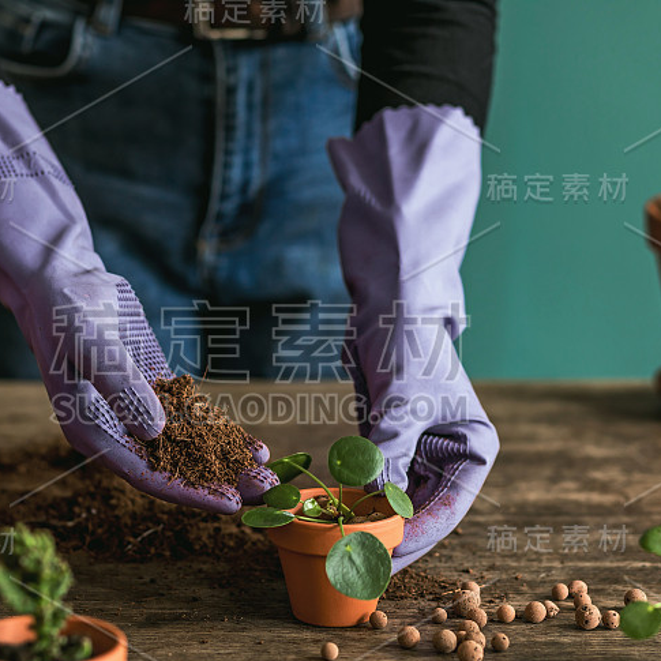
What gripper opening do I need for the small terracotta pot located at (314, 559)? Reply in plain English. Roughly 7.8 centimetres.
I'd like the real length of the belt buckle, please. Reply in plain English. My estimate is 5.9 centimetres.
Which is at less depth: the small terracotta pot located at (314, 559) or the small potted seedling located at (48, 639)? Reply in plain English. The closer one is the small potted seedling.
Looking at this photo, what's the depth of the purple rubber glove located at (414, 311)? Reply in plain English. The camera is 98.7 centimetres from the purple rubber glove located at (414, 311).
